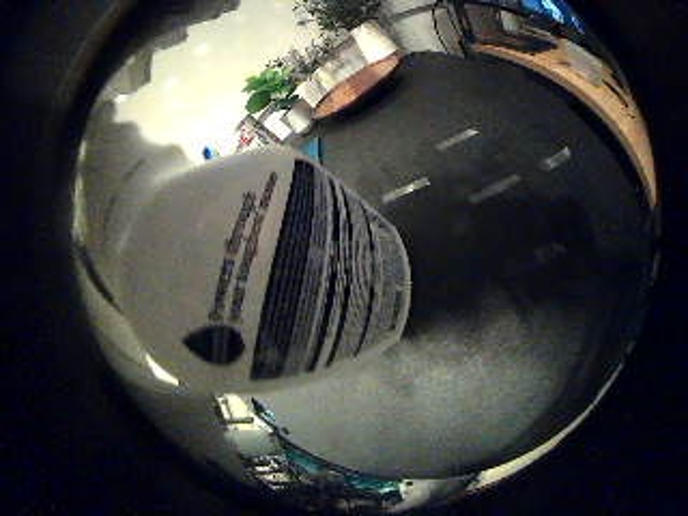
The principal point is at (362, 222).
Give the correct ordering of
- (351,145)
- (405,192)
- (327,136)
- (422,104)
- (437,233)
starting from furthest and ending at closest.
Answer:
(327,136) → (351,145) → (422,104) → (405,192) → (437,233)

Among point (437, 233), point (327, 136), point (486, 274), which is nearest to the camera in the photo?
point (486, 274)

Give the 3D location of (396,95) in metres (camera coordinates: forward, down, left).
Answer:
(0.267, -0.241, -0.062)

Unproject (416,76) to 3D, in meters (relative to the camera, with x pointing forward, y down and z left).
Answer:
(0.274, -0.315, -0.113)

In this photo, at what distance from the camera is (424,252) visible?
0.410 ft

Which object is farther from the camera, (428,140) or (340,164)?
(340,164)

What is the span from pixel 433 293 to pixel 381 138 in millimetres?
211

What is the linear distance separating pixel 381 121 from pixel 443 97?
109 mm

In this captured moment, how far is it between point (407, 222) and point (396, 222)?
1.1 centimetres

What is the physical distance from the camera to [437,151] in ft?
0.524

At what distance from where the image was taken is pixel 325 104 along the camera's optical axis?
40.8cm

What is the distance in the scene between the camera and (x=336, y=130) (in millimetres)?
335

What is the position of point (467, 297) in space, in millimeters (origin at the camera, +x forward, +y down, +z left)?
(93, 56, -71)

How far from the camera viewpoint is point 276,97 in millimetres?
321

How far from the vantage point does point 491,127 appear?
0.131 meters

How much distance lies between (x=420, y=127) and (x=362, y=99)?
17.4cm

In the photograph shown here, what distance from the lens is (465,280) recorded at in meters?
0.099

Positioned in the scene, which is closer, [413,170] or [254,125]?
[413,170]

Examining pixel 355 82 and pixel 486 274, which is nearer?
pixel 486 274

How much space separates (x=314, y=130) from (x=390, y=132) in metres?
0.310

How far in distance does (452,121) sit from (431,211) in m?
0.127

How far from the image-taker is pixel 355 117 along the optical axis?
12.36 inches

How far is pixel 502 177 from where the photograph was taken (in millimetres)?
110
